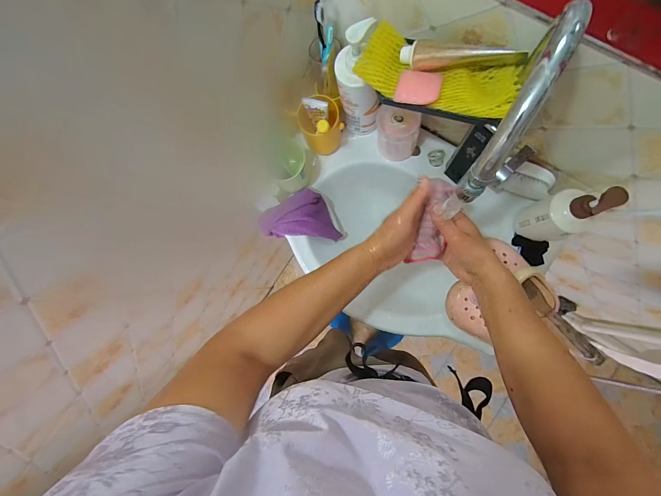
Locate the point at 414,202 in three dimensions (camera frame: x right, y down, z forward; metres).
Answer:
(0.106, -0.057, 0.380)

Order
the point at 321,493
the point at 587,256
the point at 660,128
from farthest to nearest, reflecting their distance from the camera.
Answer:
the point at 587,256
the point at 660,128
the point at 321,493

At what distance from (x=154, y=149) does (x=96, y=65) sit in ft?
0.42

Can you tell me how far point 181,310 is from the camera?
715mm

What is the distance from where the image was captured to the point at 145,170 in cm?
46.3

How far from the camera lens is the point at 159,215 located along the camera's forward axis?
0.51 m

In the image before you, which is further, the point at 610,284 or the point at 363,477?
the point at 610,284

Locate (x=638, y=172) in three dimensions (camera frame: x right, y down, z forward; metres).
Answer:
(0.458, -0.112, 0.445)

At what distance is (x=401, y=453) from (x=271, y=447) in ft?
0.32

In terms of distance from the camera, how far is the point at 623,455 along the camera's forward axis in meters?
0.27

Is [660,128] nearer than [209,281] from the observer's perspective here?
Yes

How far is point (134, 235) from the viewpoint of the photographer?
48.1 cm

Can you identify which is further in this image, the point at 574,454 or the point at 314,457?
the point at 574,454

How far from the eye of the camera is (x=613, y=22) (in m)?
0.31

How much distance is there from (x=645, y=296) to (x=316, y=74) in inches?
38.21

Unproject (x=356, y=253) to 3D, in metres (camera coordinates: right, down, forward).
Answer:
(0.034, 0.007, 0.396)

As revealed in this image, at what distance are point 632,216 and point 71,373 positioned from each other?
988 mm

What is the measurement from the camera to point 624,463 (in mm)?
264

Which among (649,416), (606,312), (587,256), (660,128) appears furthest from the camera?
(649,416)

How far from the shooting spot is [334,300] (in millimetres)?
389

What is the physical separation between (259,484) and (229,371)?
14.1 cm

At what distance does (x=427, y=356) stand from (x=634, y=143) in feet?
3.59

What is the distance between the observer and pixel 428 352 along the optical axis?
4.297ft
